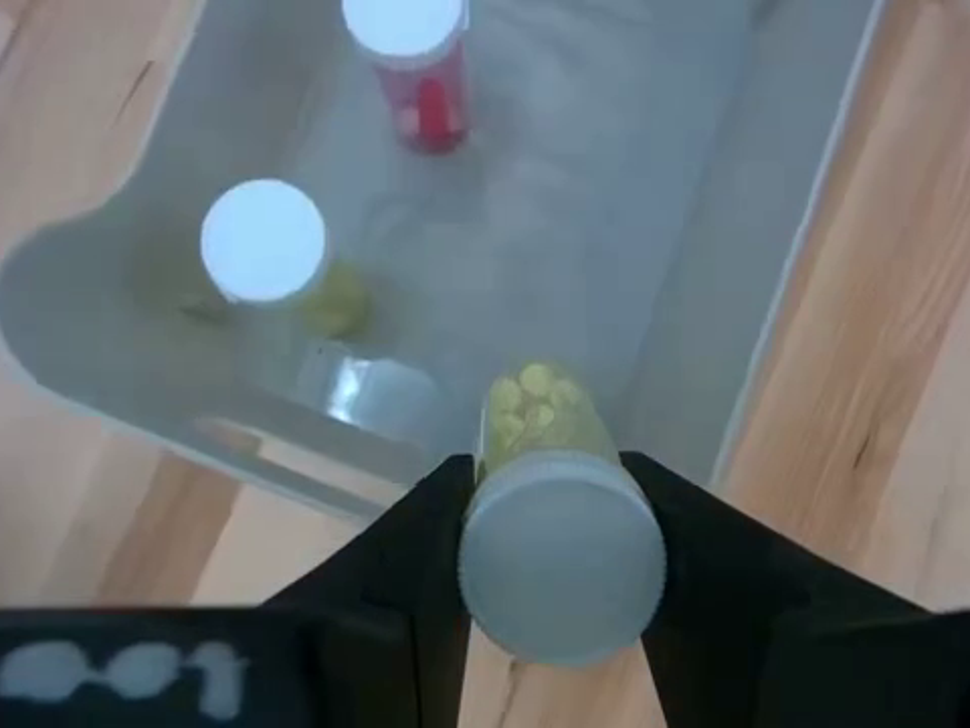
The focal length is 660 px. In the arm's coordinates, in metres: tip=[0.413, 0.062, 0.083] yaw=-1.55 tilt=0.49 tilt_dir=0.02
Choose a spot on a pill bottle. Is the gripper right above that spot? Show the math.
Pill bottle: at (542, 413)
Where the gripper would land: (554, 486)
Offset right in the picture ~ -0.002 m
Offset up in the picture ~ 0.012 m
Picture right, in the arm's axes = (cos(yaw), sin(yaw)) = (cos(-1.55), sin(-1.55)) = (0.021, -1.000)
Picture up, in the arm's axes = (-sin(yaw), cos(yaw)) = (1.000, 0.021)
Move = offset right * picture right + offset up * picture up = -0.002 * (0.021, -1.000) + 0.012 * (1.000, 0.021) = (0.012, 0.002) m
Target = tip + move = (0.413, 0.062) + (0.012, 0.002) = (0.425, 0.064) m
Length of the move = sqrt(0.012**2 + 0.002**2) = 0.012 m
Lined up (within 0.02 m)? 0.012 < 0.02, so yes
